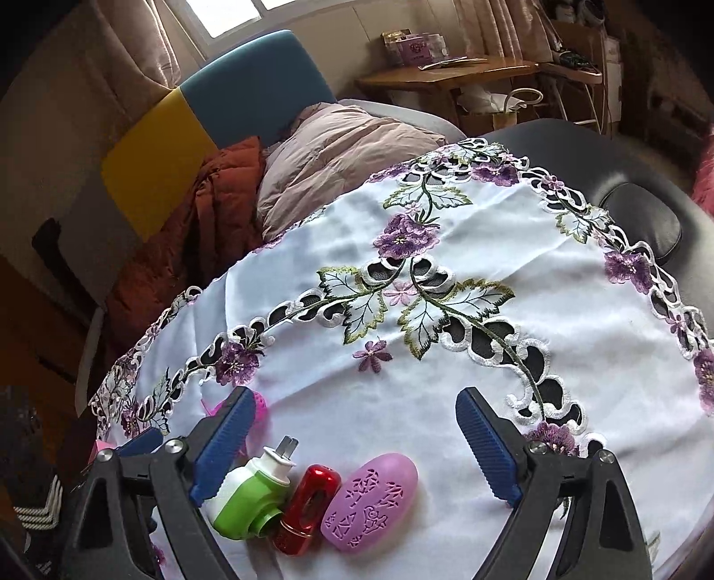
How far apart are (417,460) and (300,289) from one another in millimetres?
192

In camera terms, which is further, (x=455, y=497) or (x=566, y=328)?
(x=566, y=328)

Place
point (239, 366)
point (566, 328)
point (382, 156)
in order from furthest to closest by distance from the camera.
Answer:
point (382, 156), point (239, 366), point (566, 328)

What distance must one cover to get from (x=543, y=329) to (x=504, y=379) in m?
0.049

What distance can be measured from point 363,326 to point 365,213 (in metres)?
0.145

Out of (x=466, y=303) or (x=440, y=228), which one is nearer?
(x=466, y=303)

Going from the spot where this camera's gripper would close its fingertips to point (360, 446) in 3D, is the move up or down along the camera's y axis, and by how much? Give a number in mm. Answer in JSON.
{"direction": "down", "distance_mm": 56}

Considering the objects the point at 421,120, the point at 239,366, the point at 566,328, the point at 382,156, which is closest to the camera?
the point at 566,328

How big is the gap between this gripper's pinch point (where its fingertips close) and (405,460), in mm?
59

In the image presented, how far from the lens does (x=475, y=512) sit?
0.397ft

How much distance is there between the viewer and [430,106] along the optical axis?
23.11 inches

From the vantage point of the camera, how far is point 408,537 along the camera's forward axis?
12.6 cm

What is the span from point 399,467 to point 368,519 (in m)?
0.037

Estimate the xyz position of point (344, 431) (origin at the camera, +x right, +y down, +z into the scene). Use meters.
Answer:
(-0.008, 0.085, 0.183)

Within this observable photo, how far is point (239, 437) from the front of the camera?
0.095 meters

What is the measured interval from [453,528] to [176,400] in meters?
0.297

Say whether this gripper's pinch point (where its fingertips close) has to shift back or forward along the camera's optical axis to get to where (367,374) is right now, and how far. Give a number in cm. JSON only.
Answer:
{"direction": "forward", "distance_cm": 7.1}

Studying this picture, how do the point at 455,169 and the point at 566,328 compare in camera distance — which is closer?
the point at 566,328

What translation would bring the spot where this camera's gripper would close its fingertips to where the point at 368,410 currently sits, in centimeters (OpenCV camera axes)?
(0.8, 3.3, 5.7)

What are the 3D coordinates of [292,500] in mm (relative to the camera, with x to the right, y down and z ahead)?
(-41, 123, 145)

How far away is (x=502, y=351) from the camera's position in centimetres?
17.1

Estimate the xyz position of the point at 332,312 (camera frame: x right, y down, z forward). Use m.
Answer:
(-0.020, 0.001, 0.242)

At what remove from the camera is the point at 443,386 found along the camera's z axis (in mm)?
176

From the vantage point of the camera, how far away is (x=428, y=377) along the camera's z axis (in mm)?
184

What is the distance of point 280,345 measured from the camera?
24.4cm

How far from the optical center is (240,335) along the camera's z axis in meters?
0.269

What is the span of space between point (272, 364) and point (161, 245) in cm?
59.3
